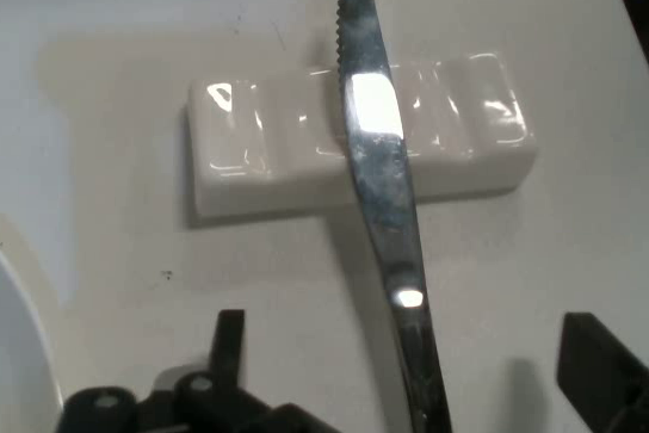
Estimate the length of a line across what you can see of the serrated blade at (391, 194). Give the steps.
True size ≈ 1.4 cm
Edges: (359, 200), (411, 191)
Size in pixels = √((411 − 359)² + (200 − 191)²) = 53 px
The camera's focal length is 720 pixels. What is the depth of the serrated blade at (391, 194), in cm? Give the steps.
Distance = focal length × true size / size in pixels = 720 × 1.4 / 53 = 19.0 cm
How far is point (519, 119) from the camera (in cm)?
20.6
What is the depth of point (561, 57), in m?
0.239
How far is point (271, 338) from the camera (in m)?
0.200
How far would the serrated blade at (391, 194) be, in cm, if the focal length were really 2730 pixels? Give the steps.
Distance = focal length × true size / size in pixels = 2730 × 1.4 / 53 = 72.1 cm
